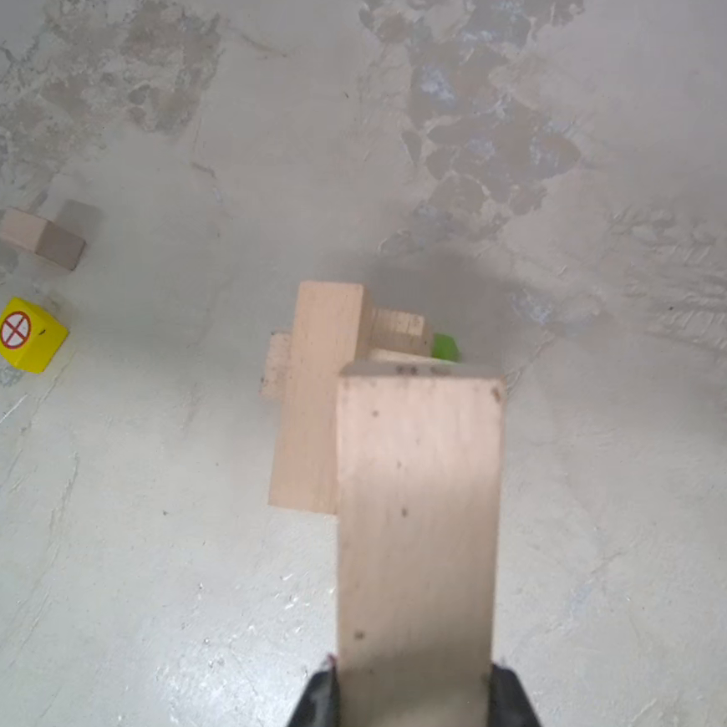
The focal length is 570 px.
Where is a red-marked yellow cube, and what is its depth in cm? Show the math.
Pixel: (27, 333)
Edges: (9, 362), (44, 310)
Size in pixels = √((44 − 9)² + (362 − 310)²) = 63 px
Physical size ≈ 3.3 cm
Distance = focal length × physical size / size in pixels = 570 × 3.3 / 63 = 29.9 cm
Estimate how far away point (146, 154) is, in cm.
34.8
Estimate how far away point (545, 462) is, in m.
0.278
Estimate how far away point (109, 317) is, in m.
0.335
